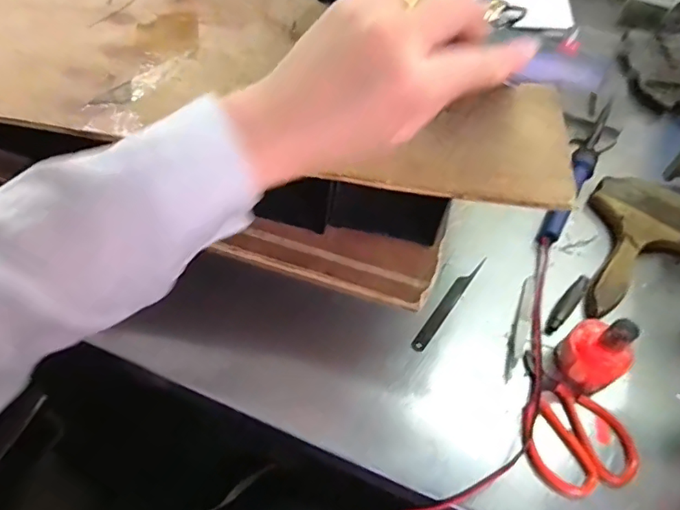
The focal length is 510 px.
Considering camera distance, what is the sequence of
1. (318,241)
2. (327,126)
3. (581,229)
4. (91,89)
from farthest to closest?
(581,229) → (318,241) → (91,89) → (327,126)

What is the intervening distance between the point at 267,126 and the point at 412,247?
255 mm

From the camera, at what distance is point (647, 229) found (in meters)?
0.531

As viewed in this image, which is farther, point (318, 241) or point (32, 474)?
point (32, 474)

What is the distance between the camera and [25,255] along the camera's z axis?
0.795ft

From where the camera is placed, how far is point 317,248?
48.1 cm

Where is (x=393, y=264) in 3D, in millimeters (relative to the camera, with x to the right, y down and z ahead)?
(48, 8, 476)

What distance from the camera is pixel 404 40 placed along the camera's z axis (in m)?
0.227

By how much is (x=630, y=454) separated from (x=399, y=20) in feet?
1.167

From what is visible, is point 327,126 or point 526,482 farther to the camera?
point 526,482

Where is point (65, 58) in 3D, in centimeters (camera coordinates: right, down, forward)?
(-20.6, -14.7, 37.0)

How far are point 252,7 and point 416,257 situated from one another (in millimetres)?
265

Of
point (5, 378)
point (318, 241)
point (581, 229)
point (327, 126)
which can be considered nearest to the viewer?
point (327, 126)

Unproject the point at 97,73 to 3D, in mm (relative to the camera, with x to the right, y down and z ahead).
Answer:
(-179, -134, 366)

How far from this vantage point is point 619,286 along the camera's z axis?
19.06 inches

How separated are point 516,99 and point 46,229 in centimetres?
33.7

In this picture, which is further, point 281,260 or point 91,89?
point 281,260

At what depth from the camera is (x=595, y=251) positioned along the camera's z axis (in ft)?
1.723

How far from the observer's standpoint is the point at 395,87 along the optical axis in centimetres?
23.3

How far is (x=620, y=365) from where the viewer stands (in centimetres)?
41.1

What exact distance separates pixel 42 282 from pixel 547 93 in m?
0.373

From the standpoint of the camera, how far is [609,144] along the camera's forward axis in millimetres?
619

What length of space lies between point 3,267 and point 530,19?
13.17 inches
